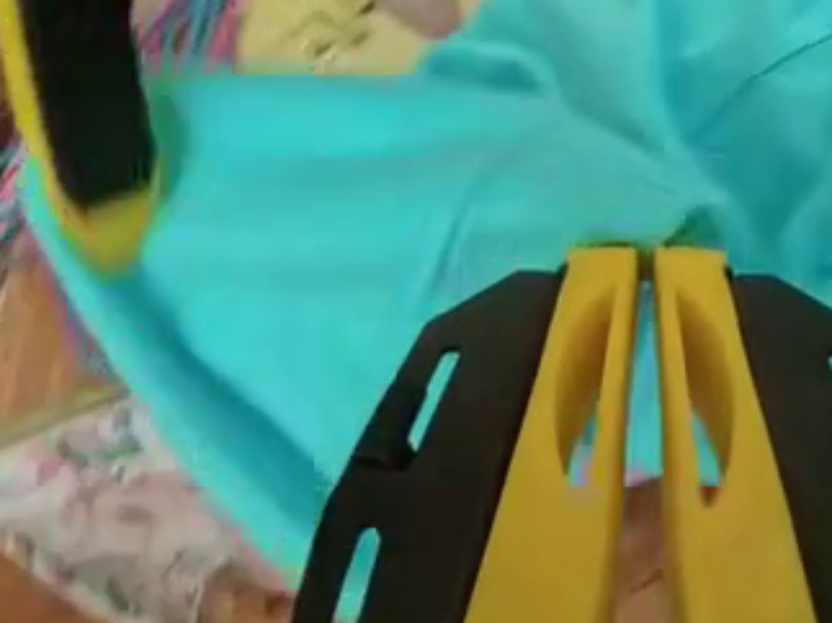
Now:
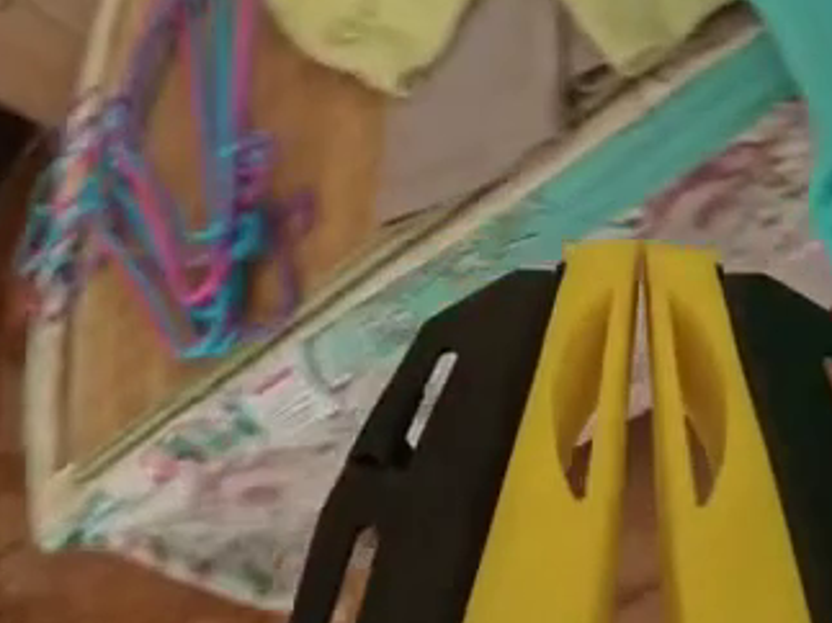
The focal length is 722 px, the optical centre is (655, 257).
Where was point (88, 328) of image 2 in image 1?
[4, 317]
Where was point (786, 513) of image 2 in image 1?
on the gripper
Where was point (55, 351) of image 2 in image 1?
out of view
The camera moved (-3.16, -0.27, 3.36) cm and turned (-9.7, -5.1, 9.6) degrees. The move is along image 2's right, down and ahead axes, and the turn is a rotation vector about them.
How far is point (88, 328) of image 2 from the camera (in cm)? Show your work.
Same point in image 1: (4, 317)
Lens distortion: too large to triangulate
Estimated depth ≈ 59.8 cm
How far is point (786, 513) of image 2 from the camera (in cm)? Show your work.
Same point in image 1: it moves with the camera, so can't triangulate
Estimated depth ≈ 7.7 cm
